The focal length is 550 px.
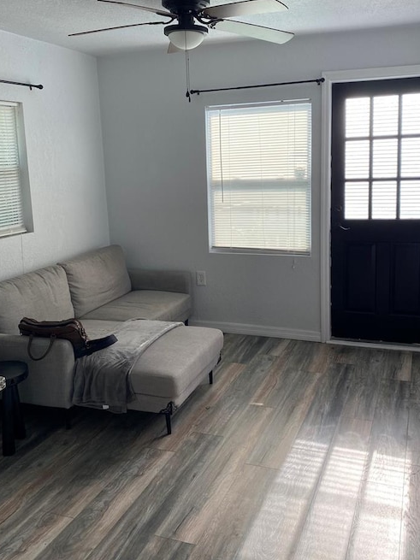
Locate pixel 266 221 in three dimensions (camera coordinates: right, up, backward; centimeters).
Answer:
(49, 51, -474)

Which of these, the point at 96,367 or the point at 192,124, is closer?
the point at 96,367

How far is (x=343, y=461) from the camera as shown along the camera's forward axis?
2.93m

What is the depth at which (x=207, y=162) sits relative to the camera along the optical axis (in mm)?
4790

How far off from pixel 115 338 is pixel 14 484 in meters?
1.03

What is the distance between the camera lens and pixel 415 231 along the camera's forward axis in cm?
426

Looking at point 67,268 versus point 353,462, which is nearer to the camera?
point 353,462

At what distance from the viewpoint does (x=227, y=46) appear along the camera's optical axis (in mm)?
4483

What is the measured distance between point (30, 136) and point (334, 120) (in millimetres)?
2364

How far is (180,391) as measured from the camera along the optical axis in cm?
319

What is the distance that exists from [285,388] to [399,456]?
1.03 metres

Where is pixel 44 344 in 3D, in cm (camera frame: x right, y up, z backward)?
(-97, -37, -325)

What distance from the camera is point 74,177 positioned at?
4.69m

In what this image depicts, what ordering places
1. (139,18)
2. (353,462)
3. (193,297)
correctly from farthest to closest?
(193,297)
(139,18)
(353,462)

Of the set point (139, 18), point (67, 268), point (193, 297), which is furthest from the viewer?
point (193, 297)

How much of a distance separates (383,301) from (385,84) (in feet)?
5.59

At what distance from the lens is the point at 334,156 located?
4.38 m

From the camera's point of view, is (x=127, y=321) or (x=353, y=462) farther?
(x=127, y=321)

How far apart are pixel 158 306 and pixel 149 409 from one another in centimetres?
135

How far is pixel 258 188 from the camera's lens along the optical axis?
471cm

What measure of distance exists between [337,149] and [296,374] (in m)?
1.80

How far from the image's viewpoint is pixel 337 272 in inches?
180

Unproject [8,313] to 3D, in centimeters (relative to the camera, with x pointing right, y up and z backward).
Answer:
(-131, -21, -359)
